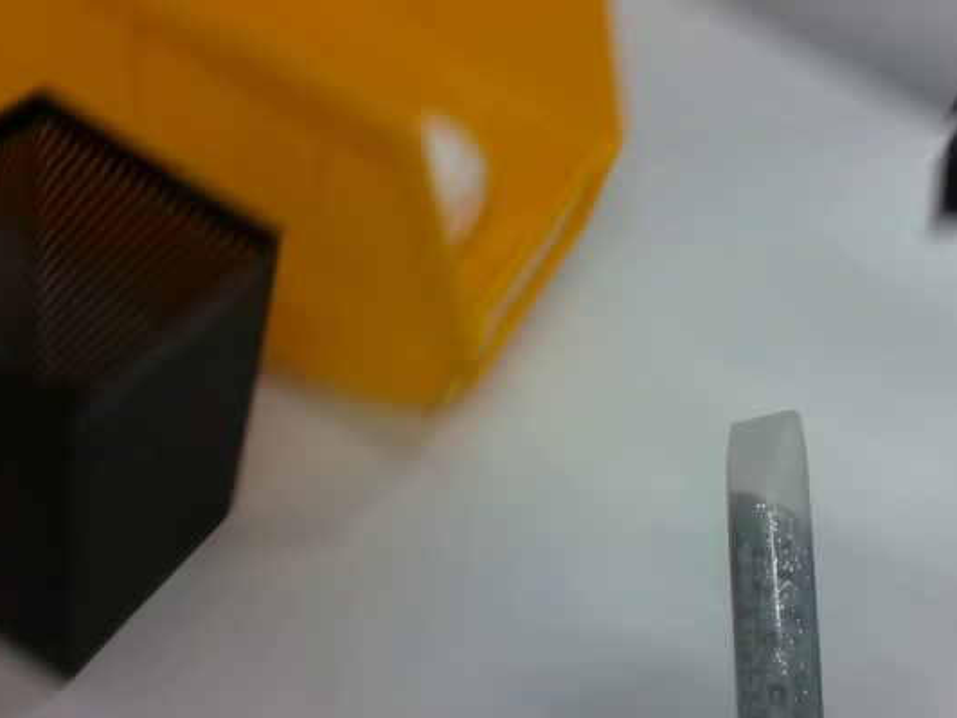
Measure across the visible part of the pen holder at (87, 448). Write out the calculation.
Real size ≈ 12.7 cm
Edges: (119, 144), (119, 627)
Size in pixels = 627 - 144 = 483 px
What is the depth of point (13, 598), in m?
0.278
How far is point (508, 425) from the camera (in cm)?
39.6
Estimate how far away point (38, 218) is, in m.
0.287
